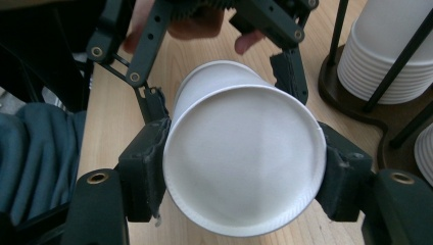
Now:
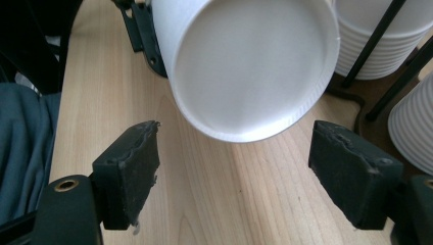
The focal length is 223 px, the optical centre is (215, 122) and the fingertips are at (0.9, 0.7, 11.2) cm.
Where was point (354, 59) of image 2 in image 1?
[376, 85]
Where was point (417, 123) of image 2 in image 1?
out of view
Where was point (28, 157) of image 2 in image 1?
[55, 178]
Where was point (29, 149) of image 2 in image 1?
[56, 170]
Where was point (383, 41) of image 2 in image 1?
[406, 69]
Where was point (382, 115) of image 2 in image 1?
[407, 143]
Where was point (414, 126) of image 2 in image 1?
out of view
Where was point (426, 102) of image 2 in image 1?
out of view
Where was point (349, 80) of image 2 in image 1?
[371, 105]
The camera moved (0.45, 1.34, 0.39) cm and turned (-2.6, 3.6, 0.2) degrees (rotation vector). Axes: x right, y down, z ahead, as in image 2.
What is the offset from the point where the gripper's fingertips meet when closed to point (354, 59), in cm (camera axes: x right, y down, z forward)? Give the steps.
Match in image 1: (376, 85)
Lens distortion: small
With the camera's turn undone = (376, 85) rotated by (2.6, -3.6, -0.2) degrees = (357, 76)
Disparity in y = 76 - 59 = 17 px
Pixels from centre = 76 - 122 = -46 px
Depth = (focal length * move down - pixels from centre * move ahead) / disparity = (223 * 1.34 - (-46) * 0.39) / 17 = (298.82 - (-17.94)) / 17 = 316.76 / 17 = 18.6 cm
Right of the camera = (x - centre x) * depth / focal length = (354 - 215) * 18.6 / 223 = 11.6 cm
Down from the camera = (y - centre y) * depth / focal length = (59 - 122) * 18.6 / 223 = -5.3 cm
From the fingertips = (right, down, depth) - fingertips = (11.6, -5.3, 18.6) - (0.9, 0.7, 11.2) = (10.7, -6.0, 7.4) cm
Between the fingers? no
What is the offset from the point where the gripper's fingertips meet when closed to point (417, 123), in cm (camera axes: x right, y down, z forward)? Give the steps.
Match in image 1: out of view, so can't triangulate
Depth ~ 15.1 cm
Right of the camera = (x - centre x) * depth / focal length = (417 - 215) * 15.1 / 223 = 13.7 cm
Down from the camera = (y - centre y) * depth / focal length = (123 - 122) * 15.1 / 223 = 0.1 cm
From the fingertips = (right, down, depth) - fingertips = (13.7, 0.1, 15.1) - (0.9, 0.7, 11.2) = (12.8, -0.6, 3.9) cm
Between the fingers? no
